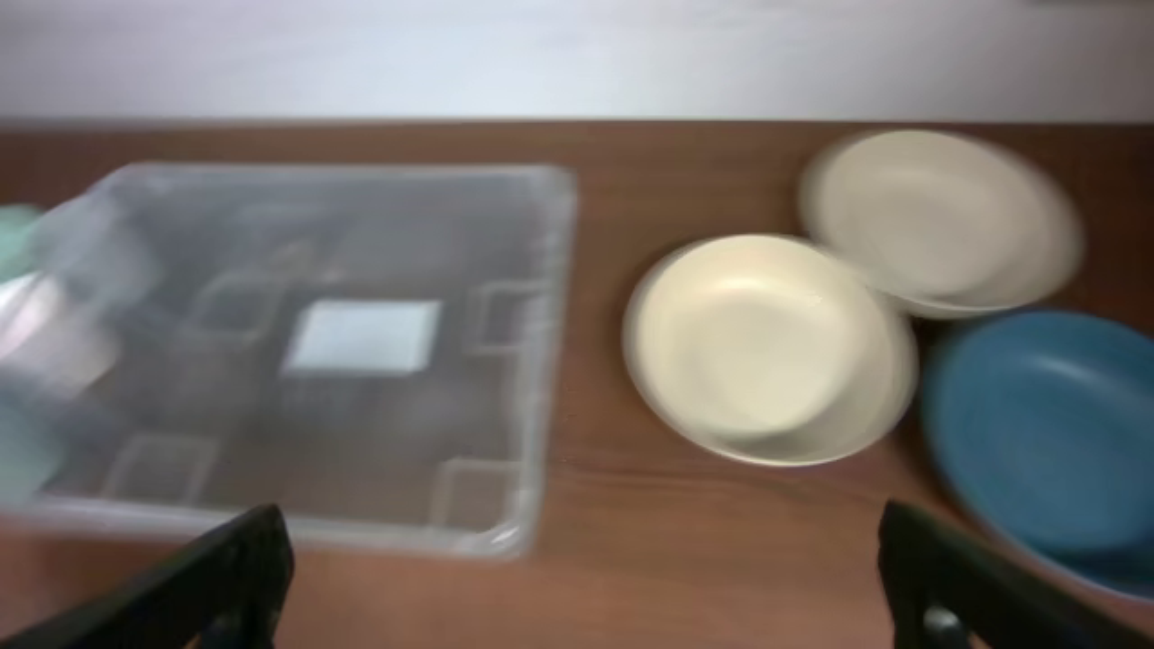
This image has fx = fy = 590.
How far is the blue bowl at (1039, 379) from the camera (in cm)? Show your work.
True size ≈ 17.4 cm
Edge pixels: (1037, 312), (1037, 556)
Apparent size = 556 − 312 = 244 px
Depth = focal length × true size ÷ apparent size = 590 × 17.4 ÷ 244 = 42.1 cm
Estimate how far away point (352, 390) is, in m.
0.50
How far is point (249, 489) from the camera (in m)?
0.46
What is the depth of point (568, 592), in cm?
40.7
